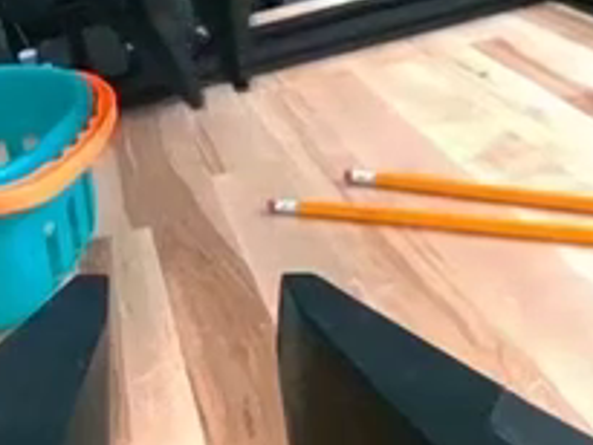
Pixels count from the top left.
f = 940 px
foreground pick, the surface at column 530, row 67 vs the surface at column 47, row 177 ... surface at column 47, row 177
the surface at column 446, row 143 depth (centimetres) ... 60.4
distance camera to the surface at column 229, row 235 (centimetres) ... 53.4
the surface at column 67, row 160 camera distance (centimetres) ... 44.1
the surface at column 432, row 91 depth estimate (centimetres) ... 68.3
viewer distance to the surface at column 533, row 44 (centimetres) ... 73.3
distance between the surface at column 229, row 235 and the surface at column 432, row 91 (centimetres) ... 22.2
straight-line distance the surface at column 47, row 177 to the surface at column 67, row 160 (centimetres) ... 1.6
